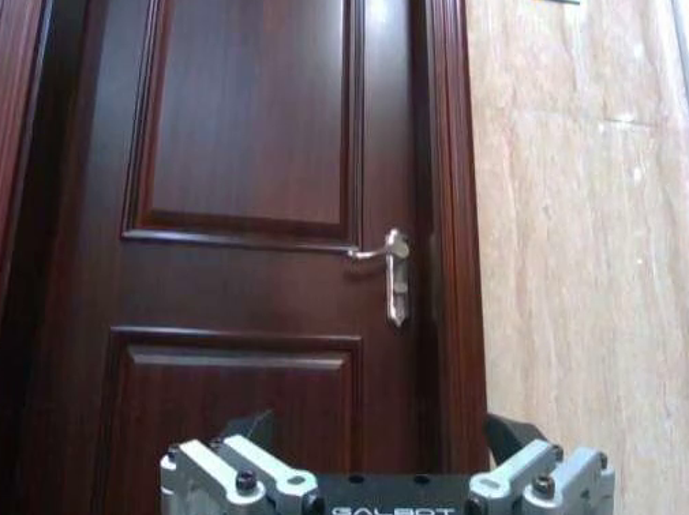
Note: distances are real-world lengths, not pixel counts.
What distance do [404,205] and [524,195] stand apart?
23.2 cm

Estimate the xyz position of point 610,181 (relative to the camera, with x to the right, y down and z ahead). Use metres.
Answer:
(0.534, -0.114, 0.875)

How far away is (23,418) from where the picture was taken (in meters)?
0.723

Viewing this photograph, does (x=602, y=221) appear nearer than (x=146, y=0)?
Yes

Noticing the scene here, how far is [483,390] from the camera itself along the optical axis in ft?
2.376

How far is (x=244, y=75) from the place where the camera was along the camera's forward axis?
3.063 ft

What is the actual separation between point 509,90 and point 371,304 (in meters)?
0.427

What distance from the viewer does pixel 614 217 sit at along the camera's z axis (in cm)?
85.7

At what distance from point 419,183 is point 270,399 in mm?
429

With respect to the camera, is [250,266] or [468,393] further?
[250,266]

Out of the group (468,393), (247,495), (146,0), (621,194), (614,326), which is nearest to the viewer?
(247,495)

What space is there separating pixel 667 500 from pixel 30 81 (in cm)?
120.5

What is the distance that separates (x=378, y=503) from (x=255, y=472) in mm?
43

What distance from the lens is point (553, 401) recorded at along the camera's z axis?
75.6 centimetres

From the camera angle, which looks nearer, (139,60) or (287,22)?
(139,60)

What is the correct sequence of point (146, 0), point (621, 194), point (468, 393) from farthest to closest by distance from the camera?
point (146, 0), point (621, 194), point (468, 393)

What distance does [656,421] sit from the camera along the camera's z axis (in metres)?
0.770

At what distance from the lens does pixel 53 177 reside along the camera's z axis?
2.627 feet

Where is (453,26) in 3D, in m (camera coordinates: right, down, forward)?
(0.220, -0.345, 0.891)

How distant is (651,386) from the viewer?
2.574 ft

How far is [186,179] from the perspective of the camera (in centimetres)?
86.4

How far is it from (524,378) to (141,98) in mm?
822

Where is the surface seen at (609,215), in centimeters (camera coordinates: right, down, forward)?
(52.1, -6.1, 85.7)
